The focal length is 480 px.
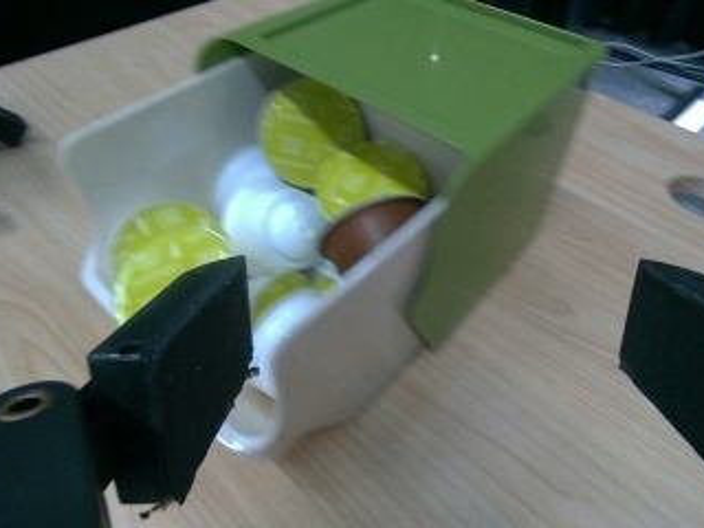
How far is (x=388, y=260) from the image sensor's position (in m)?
0.15

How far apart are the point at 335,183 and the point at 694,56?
2.02 m

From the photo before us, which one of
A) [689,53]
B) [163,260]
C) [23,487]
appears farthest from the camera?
[689,53]

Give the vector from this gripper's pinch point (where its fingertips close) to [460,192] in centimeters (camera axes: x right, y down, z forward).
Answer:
(2.1, -3.2, 5.6)

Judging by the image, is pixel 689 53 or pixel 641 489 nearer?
pixel 641 489

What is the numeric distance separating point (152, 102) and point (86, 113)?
25.1 centimetres

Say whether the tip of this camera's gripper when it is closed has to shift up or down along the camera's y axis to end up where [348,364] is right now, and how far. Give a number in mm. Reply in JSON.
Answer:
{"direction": "down", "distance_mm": 32}

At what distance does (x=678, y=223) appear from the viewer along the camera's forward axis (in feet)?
1.05

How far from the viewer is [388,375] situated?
0.24 m

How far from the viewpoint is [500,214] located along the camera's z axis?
0.22 metres

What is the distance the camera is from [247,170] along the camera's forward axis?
25.4 centimetres

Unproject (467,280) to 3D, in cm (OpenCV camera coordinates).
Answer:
(5.8, 0.8, 23.7)

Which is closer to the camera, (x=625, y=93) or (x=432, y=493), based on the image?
(x=432, y=493)

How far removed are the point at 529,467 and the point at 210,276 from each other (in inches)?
7.57

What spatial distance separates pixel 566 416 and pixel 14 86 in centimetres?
51.8

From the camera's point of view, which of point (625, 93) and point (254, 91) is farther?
point (625, 93)

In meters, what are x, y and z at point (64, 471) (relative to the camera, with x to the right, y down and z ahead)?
(-0.030, 0.022, 0.052)

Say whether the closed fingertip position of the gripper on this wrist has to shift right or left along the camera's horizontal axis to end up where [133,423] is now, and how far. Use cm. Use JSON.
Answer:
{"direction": "left", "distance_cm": 4.6}

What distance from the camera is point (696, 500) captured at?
0.20 meters

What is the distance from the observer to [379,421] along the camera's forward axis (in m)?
0.23

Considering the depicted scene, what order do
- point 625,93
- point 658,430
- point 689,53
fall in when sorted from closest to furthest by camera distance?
point 658,430 → point 625,93 → point 689,53

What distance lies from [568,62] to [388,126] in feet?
0.29

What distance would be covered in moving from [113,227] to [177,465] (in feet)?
0.62

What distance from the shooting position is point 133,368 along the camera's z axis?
0.205 feet

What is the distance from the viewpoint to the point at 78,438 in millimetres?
56

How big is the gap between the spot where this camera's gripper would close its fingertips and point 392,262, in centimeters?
4.9

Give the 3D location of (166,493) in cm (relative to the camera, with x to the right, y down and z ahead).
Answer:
(-2.5, 3.1, 6.7)
